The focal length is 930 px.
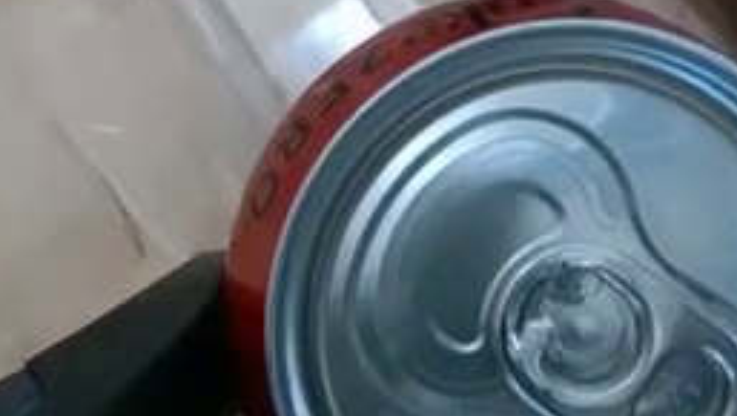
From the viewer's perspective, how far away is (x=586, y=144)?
0.08 m

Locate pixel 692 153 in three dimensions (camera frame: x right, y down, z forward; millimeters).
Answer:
(29, -5, 83)

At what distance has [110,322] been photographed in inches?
3.45

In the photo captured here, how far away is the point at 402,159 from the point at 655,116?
0.02 metres

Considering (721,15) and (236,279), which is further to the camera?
(721,15)

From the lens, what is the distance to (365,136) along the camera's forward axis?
8.3 centimetres

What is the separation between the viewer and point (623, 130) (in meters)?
0.08

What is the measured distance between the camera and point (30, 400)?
7.2cm

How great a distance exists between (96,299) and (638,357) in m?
0.15

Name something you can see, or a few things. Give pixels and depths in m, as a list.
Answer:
- red soda can [560,345]: 0.084 m

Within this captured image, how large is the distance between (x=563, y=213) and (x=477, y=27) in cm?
1.9

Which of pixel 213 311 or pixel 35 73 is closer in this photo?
pixel 213 311

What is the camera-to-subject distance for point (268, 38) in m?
0.21

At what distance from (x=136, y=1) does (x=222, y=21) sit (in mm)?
20

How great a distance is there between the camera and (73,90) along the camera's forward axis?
21.2 cm

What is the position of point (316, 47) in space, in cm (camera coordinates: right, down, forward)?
(-1.1, -3.6, 20.9)

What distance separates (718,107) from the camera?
0.271ft
